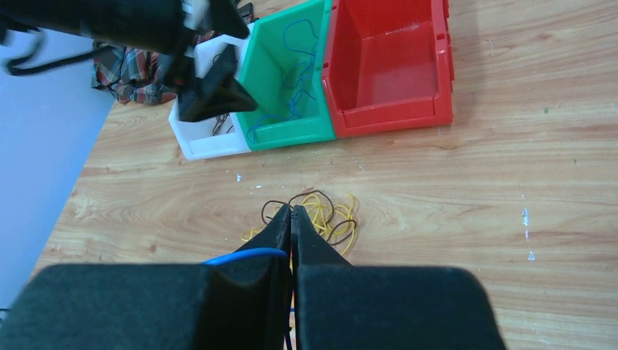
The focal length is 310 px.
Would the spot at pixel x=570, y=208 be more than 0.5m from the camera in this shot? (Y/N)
N
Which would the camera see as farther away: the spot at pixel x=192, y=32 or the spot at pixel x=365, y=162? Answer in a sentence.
Of the spot at pixel x=192, y=32 and the spot at pixel x=365, y=162, the one farther from the camera is the spot at pixel x=365, y=162.
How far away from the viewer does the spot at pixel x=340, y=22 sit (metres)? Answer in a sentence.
From where the picture was taken, the spot at pixel x=340, y=22 is about 0.363m away.
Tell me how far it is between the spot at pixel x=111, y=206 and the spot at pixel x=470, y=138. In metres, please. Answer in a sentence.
The actual distance between the spot at pixel x=111, y=206 and the spot at pixel x=470, y=138 is close to 0.590m.
